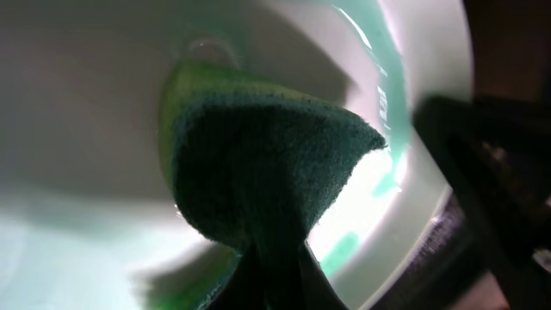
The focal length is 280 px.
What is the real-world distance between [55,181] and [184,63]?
50 millimetres

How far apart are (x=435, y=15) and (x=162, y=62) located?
0.099 metres

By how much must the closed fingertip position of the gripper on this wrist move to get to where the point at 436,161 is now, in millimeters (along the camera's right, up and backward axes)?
(61, 31, -10)

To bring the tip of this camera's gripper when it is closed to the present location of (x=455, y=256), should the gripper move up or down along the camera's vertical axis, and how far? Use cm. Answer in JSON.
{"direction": "down", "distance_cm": 3.5}

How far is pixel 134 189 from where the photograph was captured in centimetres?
8.8

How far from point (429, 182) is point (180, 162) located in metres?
0.125

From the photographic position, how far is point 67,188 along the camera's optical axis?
80mm

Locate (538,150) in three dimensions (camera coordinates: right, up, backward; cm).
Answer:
(7.2, 0.1, -7.6)

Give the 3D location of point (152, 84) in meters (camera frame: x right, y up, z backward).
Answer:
(-0.034, 0.019, -0.077)

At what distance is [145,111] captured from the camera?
79 millimetres

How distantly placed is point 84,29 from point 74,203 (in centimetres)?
5.0

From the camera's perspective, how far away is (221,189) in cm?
9.2

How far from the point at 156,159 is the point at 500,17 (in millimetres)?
153

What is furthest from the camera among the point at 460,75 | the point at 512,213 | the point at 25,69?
the point at 460,75

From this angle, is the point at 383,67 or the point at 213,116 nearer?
the point at 213,116

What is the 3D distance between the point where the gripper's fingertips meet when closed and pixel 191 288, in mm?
46

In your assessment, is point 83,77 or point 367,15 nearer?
point 83,77

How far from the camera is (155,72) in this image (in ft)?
0.248

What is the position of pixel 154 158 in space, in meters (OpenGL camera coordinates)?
(-0.038, -0.001, -0.086)

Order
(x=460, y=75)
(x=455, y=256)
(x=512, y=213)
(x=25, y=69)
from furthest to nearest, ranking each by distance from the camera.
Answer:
1. (x=455, y=256)
2. (x=460, y=75)
3. (x=512, y=213)
4. (x=25, y=69)

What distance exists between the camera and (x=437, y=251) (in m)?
0.183

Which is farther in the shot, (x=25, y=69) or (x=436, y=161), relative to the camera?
(x=436, y=161)

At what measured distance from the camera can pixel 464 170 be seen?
0.094 metres

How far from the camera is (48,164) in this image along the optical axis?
0.250 ft

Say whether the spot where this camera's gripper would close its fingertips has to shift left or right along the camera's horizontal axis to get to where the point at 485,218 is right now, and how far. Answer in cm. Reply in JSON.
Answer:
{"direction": "right", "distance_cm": 6.7}

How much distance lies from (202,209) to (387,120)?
83mm

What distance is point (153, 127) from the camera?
3.24 inches
